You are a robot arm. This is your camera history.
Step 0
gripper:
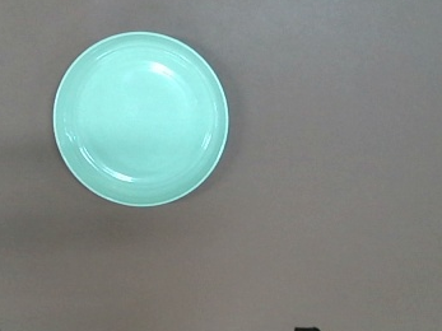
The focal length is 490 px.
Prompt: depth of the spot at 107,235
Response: 60.1 cm.

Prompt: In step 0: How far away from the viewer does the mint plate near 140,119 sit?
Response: 57.3 cm.

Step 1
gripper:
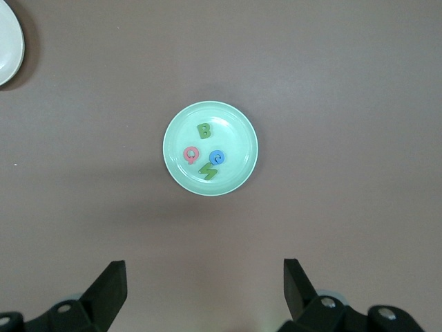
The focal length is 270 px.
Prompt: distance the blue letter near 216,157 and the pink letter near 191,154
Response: 5.3 cm.

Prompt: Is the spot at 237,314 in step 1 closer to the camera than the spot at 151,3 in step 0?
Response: No.

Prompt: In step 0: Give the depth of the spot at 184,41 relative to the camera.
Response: 56.3 cm.

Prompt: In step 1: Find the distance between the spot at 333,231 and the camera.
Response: 60.5 cm.

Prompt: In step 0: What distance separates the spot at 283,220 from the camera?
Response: 61.0 cm.

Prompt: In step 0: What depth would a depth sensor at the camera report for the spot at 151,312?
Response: 62.3 cm.

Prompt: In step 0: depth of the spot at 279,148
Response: 59.3 cm.

